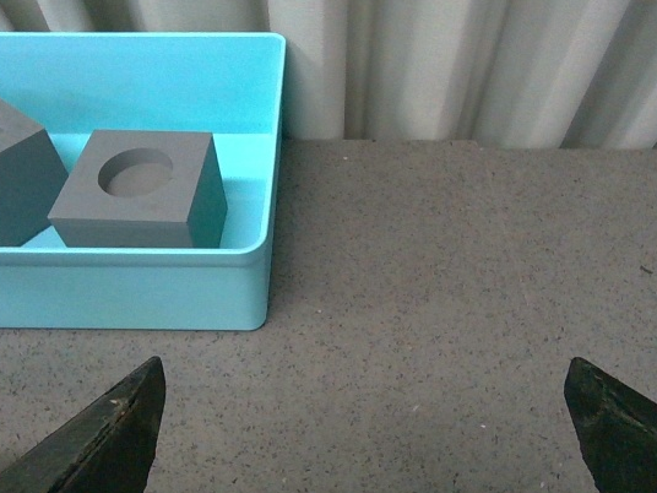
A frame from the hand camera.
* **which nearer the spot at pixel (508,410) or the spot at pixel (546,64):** spot at pixel (508,410)
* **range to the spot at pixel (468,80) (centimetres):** 46.1
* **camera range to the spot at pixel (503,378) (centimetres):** 32.3
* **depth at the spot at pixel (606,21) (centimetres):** 40.1
